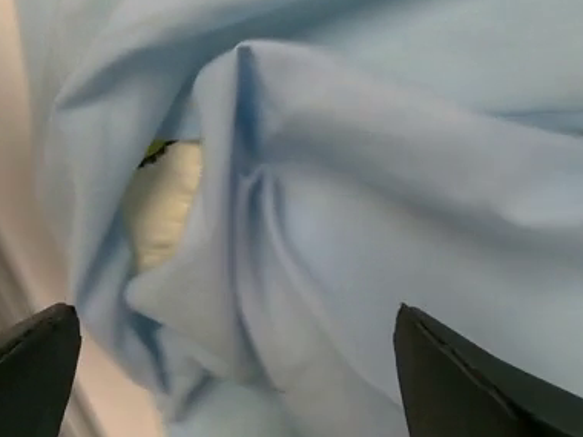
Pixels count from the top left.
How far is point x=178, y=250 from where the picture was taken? 23.1 centimetres
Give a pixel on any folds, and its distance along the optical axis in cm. x=384, y=227, 20.8 centimetres
